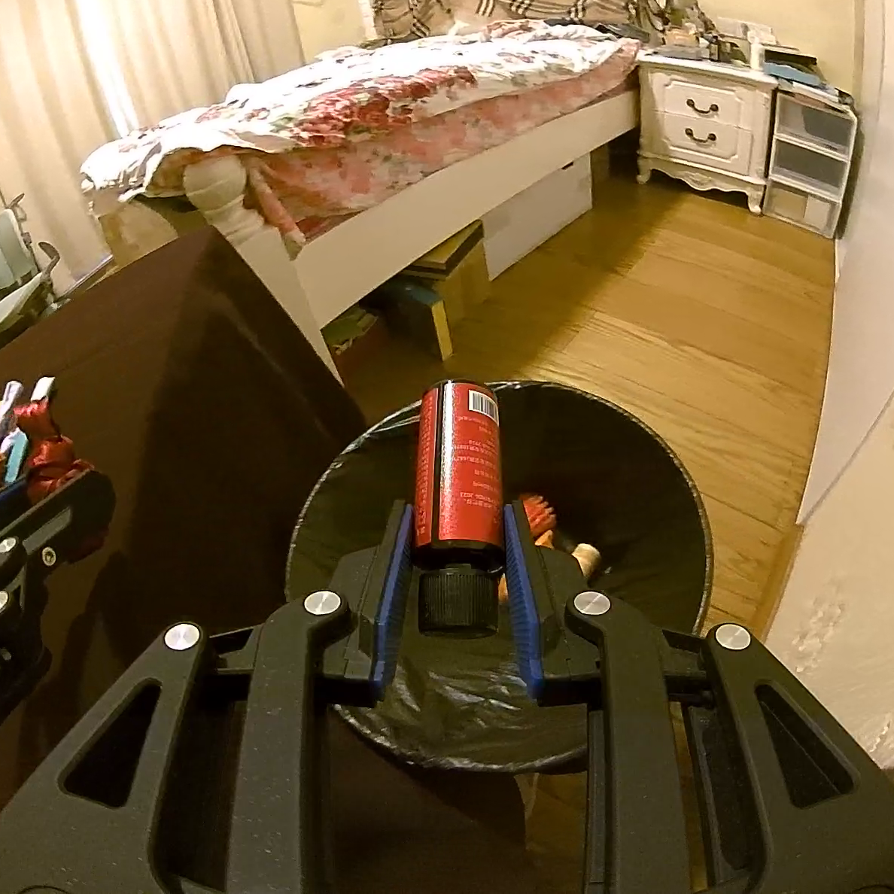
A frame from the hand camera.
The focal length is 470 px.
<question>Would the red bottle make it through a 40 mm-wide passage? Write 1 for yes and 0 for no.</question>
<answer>1</answer>
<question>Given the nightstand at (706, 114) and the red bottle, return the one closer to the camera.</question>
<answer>The red bottle</answer>
